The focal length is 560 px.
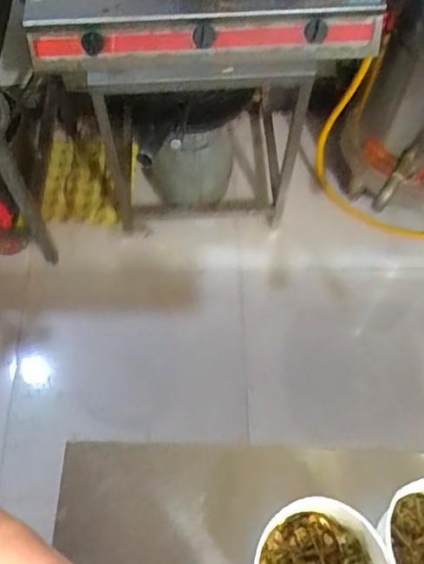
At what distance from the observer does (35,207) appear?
4.655ft

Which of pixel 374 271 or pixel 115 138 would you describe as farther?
pixel 115 138

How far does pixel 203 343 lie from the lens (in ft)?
5.12

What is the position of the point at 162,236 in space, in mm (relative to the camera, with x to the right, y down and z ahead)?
(-146, -134, 1654)

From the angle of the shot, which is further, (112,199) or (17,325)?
(112,199)

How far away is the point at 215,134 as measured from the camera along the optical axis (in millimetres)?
1507

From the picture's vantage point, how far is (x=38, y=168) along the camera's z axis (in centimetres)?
155.2

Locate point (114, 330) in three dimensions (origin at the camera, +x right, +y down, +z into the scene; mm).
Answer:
(-266, 131, 1521)

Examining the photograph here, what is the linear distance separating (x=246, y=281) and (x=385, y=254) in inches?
16.20

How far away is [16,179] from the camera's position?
1.32 metres

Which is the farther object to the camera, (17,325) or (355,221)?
(355,221)

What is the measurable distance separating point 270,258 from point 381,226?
0.34 metres

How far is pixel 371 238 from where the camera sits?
5.435ft

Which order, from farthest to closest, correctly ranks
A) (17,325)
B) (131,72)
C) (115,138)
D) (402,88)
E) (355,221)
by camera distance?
(115,138), (355,221), (17,325), (402,88), (131,72)

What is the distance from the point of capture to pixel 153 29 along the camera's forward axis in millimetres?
1060

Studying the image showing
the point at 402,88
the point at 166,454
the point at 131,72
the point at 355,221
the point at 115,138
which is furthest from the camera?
the point at 115,138

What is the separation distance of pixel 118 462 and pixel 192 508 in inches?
3.60

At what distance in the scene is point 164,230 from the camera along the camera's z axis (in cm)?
165.5

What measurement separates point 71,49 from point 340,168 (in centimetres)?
85.3

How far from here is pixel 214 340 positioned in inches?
61.80

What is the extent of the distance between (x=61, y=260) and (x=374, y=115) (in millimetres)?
972

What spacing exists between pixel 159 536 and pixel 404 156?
1.07 meters

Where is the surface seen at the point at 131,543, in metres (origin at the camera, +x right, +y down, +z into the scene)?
(-0.080, 0.258, 0.558)
